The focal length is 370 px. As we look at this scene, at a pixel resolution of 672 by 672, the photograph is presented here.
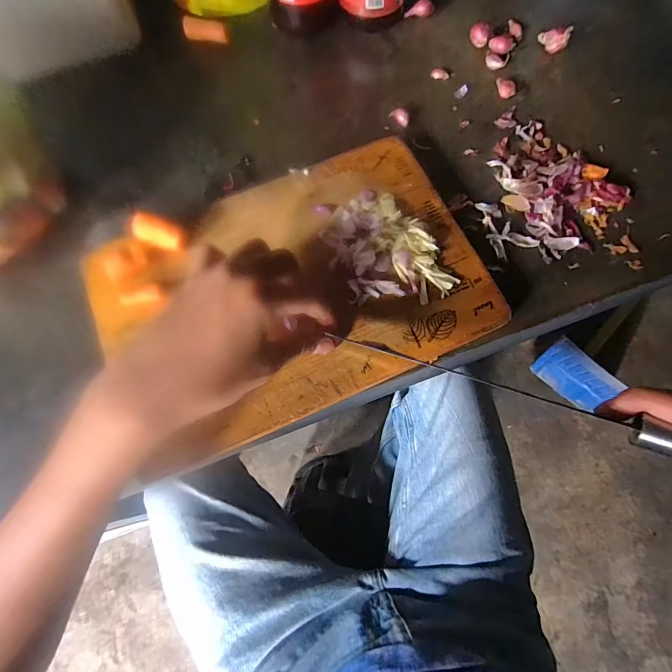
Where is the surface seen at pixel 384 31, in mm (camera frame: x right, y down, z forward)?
(52, -328, 401)

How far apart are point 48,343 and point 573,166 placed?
1.558 feet

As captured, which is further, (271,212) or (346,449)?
(346,449)

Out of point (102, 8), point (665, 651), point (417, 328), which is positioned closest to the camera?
point (417, 328)

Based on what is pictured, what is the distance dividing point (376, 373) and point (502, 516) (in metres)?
0.330

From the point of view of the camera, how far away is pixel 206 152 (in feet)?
1.159

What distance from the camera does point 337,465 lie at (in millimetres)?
989

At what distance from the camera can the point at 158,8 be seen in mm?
408

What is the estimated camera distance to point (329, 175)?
0.326 m

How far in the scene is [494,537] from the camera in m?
0.447

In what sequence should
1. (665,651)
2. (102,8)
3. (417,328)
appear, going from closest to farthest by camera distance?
(417,328), (102,8), (665,651)

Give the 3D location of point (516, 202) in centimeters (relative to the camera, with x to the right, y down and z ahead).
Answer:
(15.8, -11.7, 32.6)

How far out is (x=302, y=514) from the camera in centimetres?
58.8

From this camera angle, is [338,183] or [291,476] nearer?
[338,183]

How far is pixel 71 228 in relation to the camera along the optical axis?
1.073 feet

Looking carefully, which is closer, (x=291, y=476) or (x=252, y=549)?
(x=252, y=549)

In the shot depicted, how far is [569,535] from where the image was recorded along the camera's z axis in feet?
3.109

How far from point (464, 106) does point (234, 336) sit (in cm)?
33.3

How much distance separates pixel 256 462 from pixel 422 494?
65.2cm

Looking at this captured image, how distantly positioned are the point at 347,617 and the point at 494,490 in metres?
0.233

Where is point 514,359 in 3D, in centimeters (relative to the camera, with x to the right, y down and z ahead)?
(51.8, 6.8, 107.9)

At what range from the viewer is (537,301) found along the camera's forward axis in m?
0.302

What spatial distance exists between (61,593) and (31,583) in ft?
0.090
